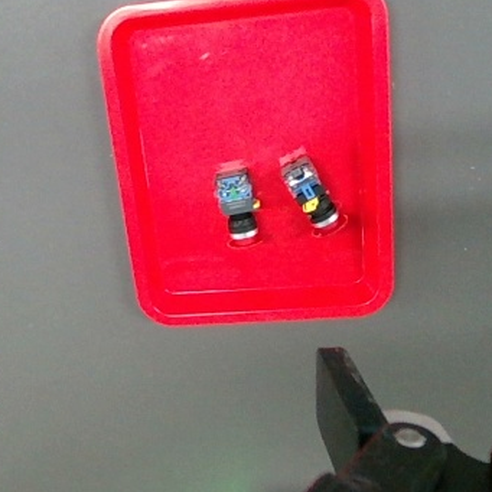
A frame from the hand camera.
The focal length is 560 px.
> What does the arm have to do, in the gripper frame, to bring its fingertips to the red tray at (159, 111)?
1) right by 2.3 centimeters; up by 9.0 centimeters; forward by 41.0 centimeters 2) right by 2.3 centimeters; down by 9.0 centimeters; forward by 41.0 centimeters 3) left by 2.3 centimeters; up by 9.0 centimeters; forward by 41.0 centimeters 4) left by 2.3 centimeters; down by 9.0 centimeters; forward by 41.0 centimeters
3) left by 2.3 centimeters; up by 9.0 centimeters; forward by 41.0 centimeters
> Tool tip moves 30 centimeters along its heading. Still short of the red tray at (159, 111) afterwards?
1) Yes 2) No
1) Yes
